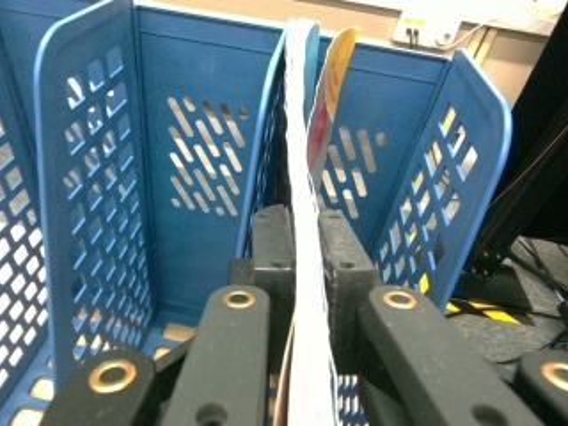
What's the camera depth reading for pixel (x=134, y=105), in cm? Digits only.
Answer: 21.5
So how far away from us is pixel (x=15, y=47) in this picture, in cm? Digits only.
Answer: 20.9
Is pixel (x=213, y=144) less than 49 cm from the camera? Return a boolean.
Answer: True
